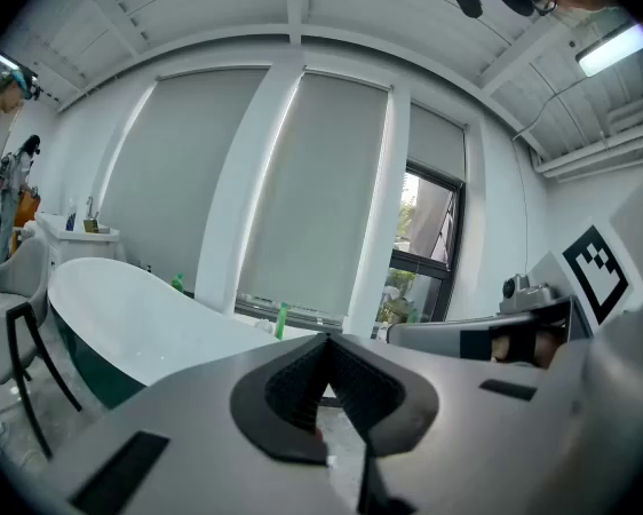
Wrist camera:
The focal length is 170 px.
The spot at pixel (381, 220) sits 94cm from the camera.
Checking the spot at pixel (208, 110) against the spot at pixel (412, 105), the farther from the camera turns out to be the spot at pixel (412, 105).
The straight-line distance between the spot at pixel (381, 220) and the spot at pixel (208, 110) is 157cm.
